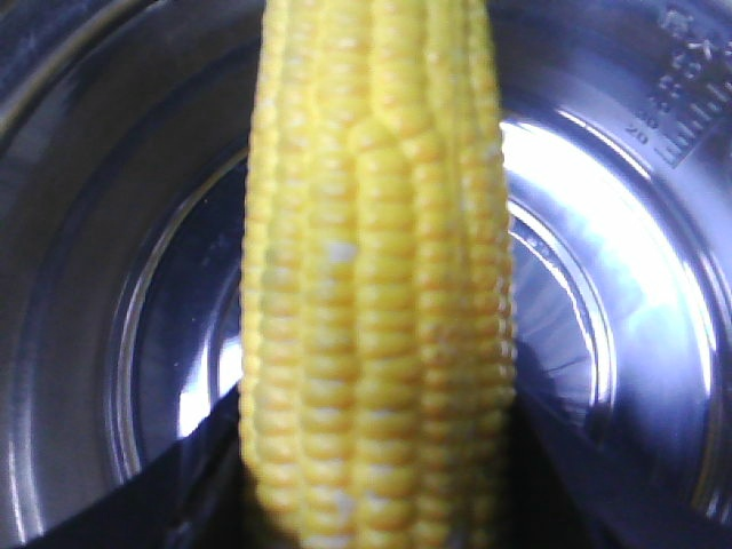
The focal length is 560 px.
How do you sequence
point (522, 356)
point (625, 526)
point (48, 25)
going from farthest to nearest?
point (522, 356) > point (48, 25) > point (625, 526)

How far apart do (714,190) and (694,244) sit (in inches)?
0.62

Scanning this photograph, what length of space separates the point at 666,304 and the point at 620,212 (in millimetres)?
29

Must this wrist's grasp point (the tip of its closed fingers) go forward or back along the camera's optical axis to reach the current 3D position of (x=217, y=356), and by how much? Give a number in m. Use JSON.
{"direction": "forward", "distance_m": 0.069}

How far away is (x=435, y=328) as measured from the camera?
0.269 feet

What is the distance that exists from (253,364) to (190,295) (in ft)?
0.349

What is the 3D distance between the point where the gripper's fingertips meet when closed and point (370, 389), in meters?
0.040

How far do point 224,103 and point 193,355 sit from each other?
81mm

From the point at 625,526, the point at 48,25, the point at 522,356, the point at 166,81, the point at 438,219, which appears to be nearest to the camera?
the point at 625,526

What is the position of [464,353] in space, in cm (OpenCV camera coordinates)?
(1.5, 1.4, 8.5)

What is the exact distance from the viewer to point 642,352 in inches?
6.40

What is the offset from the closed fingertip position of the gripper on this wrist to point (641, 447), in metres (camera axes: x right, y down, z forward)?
(0.074, 0.020, 0.041)

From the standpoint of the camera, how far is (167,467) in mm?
80

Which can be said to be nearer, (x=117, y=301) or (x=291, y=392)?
(x=291, y=392)

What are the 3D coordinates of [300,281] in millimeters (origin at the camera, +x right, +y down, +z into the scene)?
(-9, 3, 82)

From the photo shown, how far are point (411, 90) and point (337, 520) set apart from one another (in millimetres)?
63

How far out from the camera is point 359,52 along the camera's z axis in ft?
0.285

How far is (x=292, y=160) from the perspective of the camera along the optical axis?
8.6 centimetres

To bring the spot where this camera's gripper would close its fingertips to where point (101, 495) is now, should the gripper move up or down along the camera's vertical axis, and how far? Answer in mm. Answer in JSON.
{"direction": "down", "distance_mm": 34}

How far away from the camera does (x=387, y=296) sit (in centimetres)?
8.1

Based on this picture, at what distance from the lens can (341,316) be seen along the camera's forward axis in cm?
8.0

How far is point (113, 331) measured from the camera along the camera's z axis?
0.174 meters

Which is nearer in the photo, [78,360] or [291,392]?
[291,392]

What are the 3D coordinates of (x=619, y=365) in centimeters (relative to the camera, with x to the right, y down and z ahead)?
(7.5, 3.0, 16.6)

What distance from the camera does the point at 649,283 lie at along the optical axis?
6.42 inches

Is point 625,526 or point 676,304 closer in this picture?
point 625,526

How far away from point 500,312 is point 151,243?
12.4 centimetres
